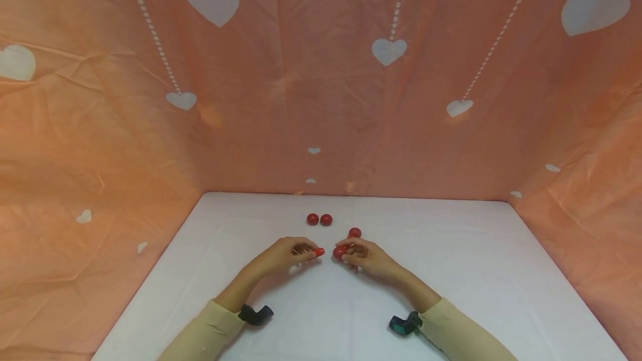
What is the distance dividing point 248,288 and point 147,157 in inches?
15.93

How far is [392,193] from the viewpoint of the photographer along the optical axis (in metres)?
0.763

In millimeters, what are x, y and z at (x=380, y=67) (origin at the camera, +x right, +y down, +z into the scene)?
(101, -226, 428)

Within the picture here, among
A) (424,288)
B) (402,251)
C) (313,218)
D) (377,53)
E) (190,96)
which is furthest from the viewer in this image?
(313,218)

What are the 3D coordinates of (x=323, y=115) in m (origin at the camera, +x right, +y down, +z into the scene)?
(-0.002, -0.157, 0.521)

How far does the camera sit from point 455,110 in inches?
21.17

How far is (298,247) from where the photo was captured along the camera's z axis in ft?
1.847

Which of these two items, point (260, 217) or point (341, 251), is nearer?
point (341, 251)

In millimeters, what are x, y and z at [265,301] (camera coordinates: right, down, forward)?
(-134, 311, 546)

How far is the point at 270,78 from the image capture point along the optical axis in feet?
1.507

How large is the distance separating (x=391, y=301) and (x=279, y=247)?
10.77 inches

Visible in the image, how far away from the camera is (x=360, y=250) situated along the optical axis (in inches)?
23.43

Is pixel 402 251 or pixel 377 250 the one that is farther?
pixel 402 251

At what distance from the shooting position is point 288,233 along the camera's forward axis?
2.155 ft

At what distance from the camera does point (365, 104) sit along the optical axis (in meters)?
0.494

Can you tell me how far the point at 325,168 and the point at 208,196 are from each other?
0.415 meters

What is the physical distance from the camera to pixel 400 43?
15.70 inches

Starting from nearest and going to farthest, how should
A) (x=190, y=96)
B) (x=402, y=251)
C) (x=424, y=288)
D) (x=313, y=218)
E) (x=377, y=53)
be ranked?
(x=377, y=53), (x=424, y=288), (x=190, y=96), (x=402, y=251), (x=313, y=218)

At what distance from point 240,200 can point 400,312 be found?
1.836 feet

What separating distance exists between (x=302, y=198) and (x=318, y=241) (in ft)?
0.613

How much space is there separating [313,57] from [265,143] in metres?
0.260

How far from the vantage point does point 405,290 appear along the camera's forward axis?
475mm

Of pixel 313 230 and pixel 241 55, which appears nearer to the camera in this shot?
pixel 241 55
